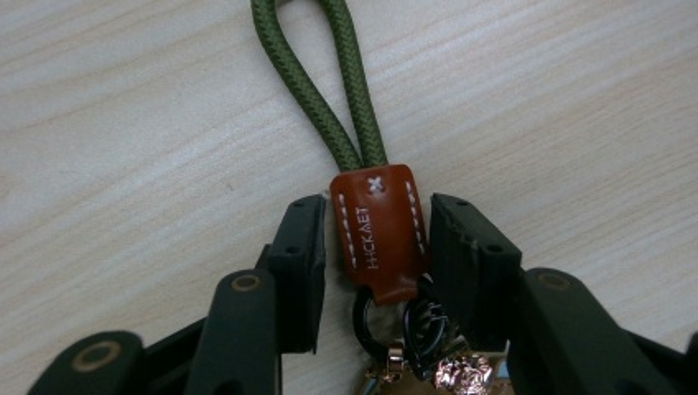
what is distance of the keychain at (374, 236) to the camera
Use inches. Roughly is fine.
about 4in
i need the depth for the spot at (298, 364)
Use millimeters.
about 112mm
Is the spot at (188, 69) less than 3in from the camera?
no
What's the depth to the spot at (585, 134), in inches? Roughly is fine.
about 4in
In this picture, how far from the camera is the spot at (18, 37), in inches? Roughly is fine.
about 4in
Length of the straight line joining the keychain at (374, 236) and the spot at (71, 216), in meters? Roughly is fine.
about 0.09m
